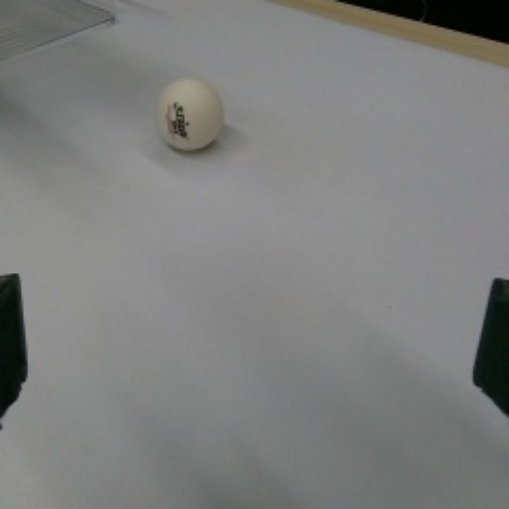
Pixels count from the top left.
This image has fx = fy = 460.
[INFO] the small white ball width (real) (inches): 1.4
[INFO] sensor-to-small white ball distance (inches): 9.9
